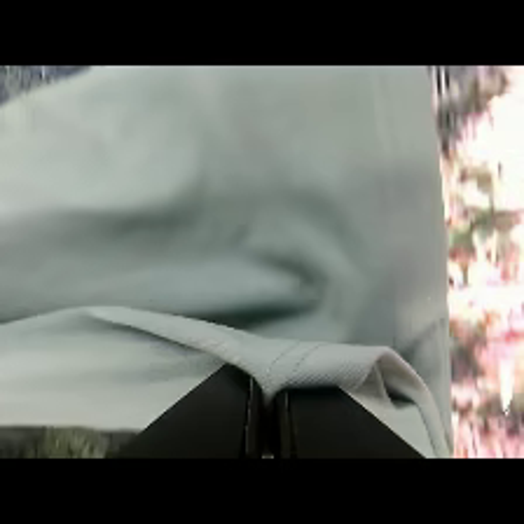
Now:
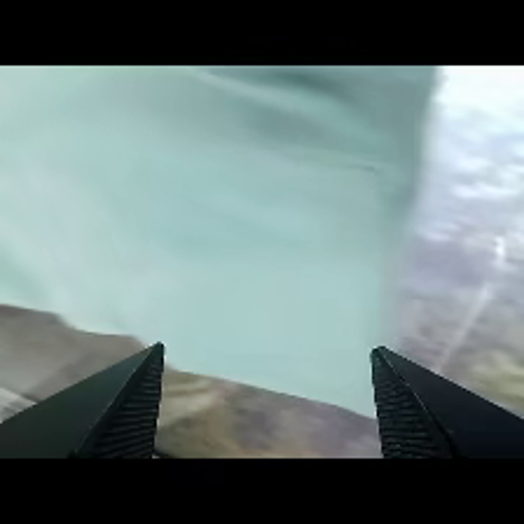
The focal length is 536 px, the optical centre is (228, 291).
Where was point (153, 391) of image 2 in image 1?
on the gripper
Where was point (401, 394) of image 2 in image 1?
on the gripper
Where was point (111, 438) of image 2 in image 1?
on the gripper
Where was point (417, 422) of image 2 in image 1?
on the gripper
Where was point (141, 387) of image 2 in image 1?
on the gripper
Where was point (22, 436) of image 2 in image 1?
on the gripper
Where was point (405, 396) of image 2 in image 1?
on the gripper
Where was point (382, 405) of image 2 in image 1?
on the gripper
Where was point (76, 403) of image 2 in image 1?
on the gripper
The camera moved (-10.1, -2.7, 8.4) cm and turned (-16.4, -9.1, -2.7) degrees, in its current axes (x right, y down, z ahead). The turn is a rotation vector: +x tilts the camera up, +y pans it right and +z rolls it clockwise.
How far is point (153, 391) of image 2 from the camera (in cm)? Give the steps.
Match in image 1: it moves with the camera, so can't triangulate
Estimated depth ≈ 15.7 cm
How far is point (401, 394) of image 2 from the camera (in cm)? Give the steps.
Match in image 1: it moves with the camera, so can't triangulate
Estimated depth ≈ 14.4 cm
